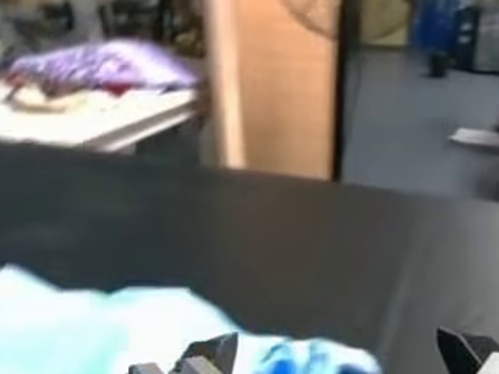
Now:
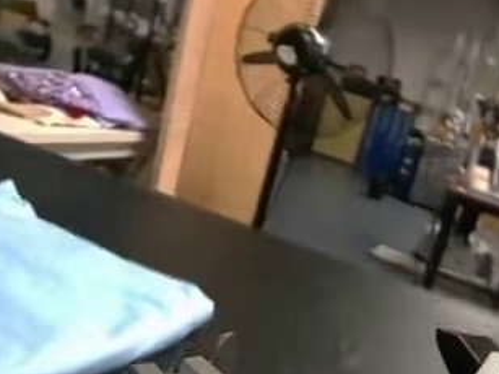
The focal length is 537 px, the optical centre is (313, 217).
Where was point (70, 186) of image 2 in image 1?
[142, 191]
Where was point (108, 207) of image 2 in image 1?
[189, 206]
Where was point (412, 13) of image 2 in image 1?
out of view
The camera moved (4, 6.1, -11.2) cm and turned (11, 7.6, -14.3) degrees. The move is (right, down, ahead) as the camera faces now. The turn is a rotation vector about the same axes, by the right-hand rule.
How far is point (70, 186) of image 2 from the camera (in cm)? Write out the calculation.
In image 1: (142, 191)
Lens distortion: small
Without the rotation = (142, 191) rotated by (-11, -7.6, 14.3) degrees = (59, 242)
Parallax in y = 242 - 186 = 56 px
Pixels from centre = 242 - 217 = 25 px
Depth = (focal length * move down - pixels from centre * move ahead) / parallax = (537 * 6.1 - 25 * (-11.2)) / 56 = (3275.7 - (-280)) / 56 = 3555.7 / 56 = 63.5 cm
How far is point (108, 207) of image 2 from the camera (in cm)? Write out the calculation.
In image 1: (189, 206)
Lens distortion: small
Without the rotation = (189, 206) rotated by (-11, -7.6, 14.3) degrees = (104, 269)
Parallax in y = 269 - 207 = 62 px
Pixels from centre = 269 - 217 = 52 px
Depth = (focal length * move down - pixels from centre * move ahead) / parallax = (537 * 6.1 - 52 * (-11.2)) / 62 = (3275.7 - (-582.4)) / 62 = 3858.1 / 62 = 62.2 cm
